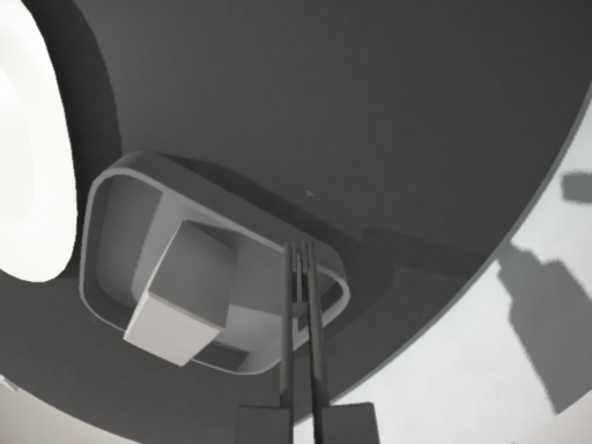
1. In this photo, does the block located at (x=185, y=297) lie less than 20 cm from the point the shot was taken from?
Yes
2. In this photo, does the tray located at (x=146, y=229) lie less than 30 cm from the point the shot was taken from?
Yes
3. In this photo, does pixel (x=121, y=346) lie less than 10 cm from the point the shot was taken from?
No
